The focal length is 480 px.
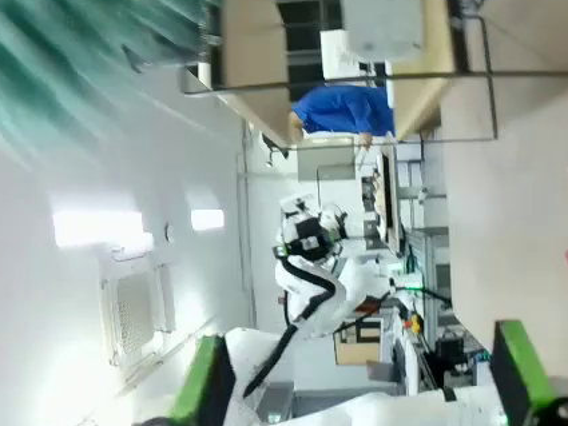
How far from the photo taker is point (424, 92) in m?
0.443

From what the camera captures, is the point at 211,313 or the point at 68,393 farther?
the point at 211,313

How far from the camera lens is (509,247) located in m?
0.666

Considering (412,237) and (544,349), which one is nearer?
(544,349)

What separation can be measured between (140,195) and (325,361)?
7.266ft

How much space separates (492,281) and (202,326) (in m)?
3.769

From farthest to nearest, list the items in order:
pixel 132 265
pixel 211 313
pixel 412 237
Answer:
1. pixel 211 313
2. pixel 132 265
3. pixel 412 237

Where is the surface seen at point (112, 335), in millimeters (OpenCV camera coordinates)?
(-1048, 740, 2743)

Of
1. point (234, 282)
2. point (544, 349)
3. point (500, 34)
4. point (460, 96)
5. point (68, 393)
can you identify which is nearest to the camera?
point (544, 349)

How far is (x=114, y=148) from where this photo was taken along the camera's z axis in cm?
297.9

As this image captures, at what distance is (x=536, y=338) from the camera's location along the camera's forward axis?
563 millimetres

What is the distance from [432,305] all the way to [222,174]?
3.339 meters

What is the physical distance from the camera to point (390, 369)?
9.950 ft

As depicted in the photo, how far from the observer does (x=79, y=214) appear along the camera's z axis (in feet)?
8.346

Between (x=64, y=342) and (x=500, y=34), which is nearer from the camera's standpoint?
(x=500, y=34)

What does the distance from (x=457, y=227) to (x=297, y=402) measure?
367.1 centimetres

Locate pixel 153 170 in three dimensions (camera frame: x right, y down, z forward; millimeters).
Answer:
(-993, -317, 3544)

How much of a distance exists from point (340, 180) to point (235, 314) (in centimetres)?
187.7

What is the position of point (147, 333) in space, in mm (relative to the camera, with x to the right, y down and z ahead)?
(-960, 833, 3205)

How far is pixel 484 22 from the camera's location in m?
0.677

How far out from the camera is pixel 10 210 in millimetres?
1976

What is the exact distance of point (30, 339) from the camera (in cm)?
201.3

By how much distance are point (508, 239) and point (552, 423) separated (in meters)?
0.642
